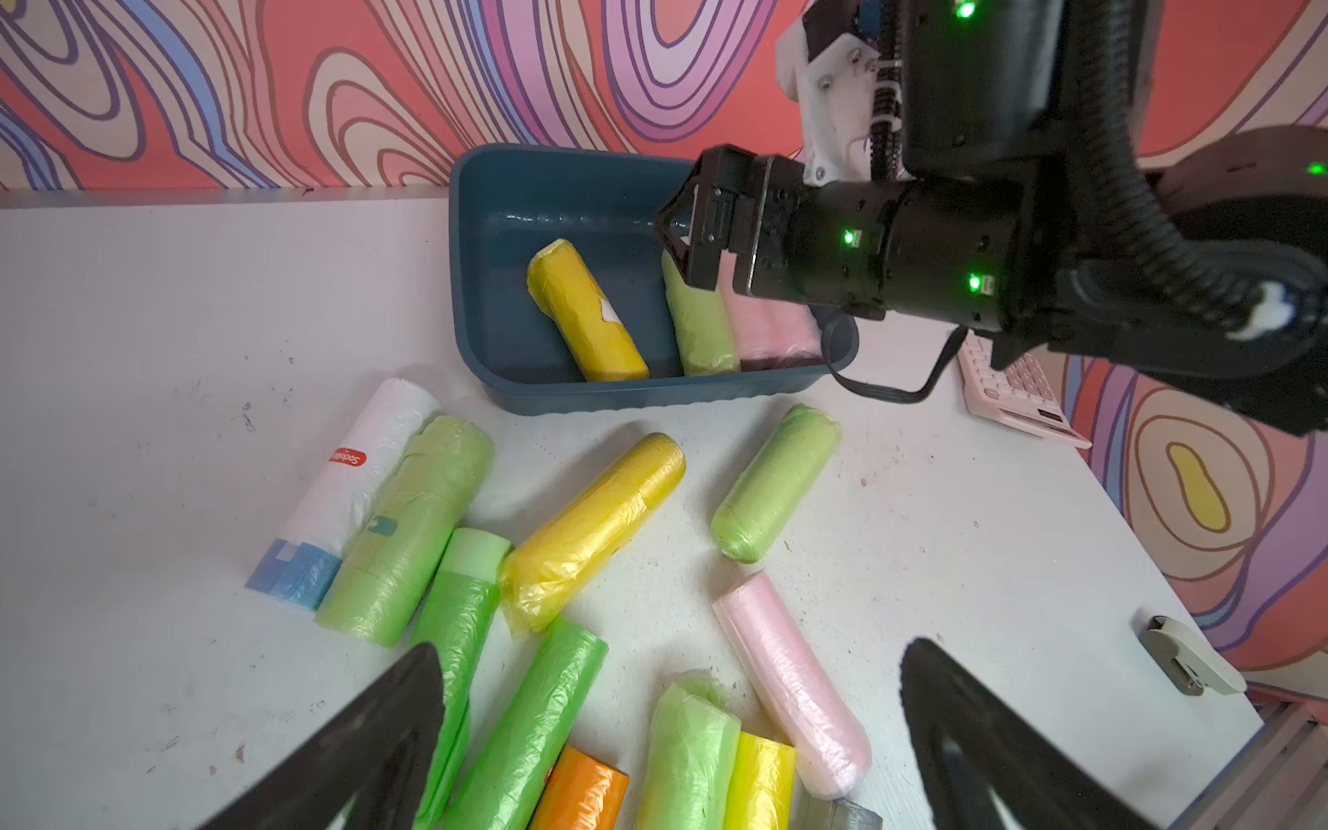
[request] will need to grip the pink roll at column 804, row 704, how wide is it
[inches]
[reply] 1.9
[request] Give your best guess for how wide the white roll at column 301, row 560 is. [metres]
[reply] 0.038
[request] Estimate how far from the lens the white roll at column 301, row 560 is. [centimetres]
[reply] 27.0
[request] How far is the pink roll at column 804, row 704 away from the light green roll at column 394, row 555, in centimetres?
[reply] 27.5
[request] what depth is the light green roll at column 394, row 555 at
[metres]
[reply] 0.279
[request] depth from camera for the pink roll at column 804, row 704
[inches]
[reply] 12.1
